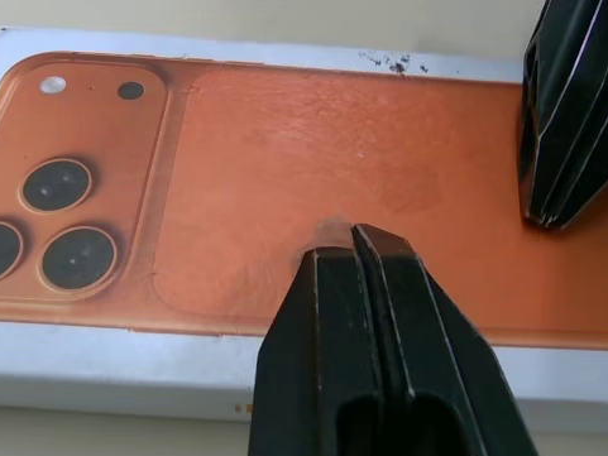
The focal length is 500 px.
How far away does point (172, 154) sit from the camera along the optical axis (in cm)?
11.0

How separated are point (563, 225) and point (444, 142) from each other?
0.031 meters

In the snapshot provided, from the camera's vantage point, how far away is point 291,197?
106mm

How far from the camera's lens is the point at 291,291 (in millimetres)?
72

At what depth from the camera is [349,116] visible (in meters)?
0.119

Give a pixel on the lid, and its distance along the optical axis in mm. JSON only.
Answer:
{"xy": [311, 150], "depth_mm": 113}

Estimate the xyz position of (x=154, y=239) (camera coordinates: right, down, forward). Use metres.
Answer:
(-0.031, 0.002, 0.102)

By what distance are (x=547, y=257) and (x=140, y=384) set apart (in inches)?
3.21

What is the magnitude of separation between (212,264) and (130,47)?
0.202 ft

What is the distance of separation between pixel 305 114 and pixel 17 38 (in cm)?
7.1

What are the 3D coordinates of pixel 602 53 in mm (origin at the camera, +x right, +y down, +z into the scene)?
(56, -33, 92)

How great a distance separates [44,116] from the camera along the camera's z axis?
0.375 feet

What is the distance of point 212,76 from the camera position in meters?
0.122

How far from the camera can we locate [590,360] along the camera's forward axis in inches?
3.61

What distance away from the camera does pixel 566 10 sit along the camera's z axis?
0.097 metres
